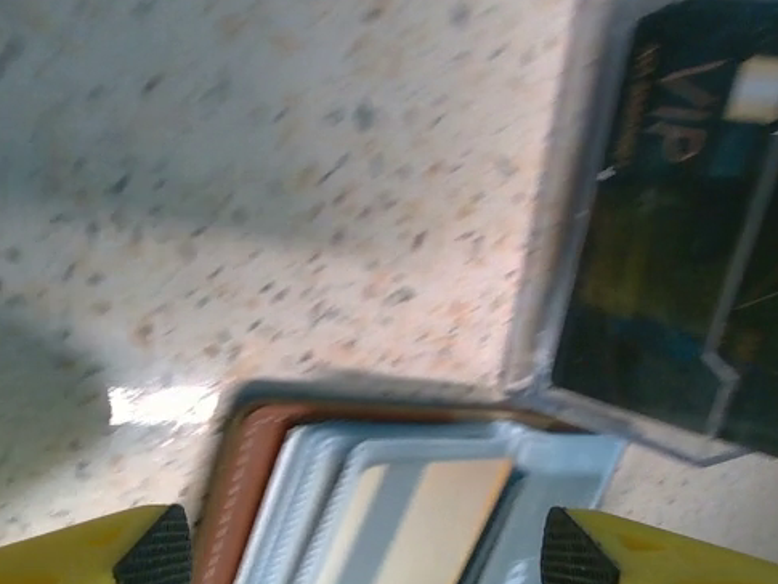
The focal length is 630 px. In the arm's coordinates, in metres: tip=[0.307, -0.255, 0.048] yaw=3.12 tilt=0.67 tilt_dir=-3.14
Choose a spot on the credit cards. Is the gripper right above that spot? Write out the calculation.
Credit cards: at (719, 198)
Where the gripper would land: (265, 439)
Gap right in the picture: about 0.091 m
Gap up in the picture: about 0.036 m
Picture right, in the arm's axes = (cos(yaw), sin(yaw)) = (cos(3.12), sin(3.12)) = (-1.000, 0.022)
Picture up, in the arm's axes = (-sin(yaw), cos(yaw)) = (-0.022, -1.000)
Move = gap right * picture right + gap up * picture up = 0.091 * (-1.000, 0.022) + 0.036 * (-0.022, -1.000) = (-0.092, -0.034) m
Target = tip + move = (0.307, -0.255) + (-0.092, -0.034) = (0.215, -0.289) m
Distance to move = sqrt((-0.092)^2 + (-0.034)^2) = 0.098 m
Lined up (within 0.02 m)? 0.098 >= 0.02, so no
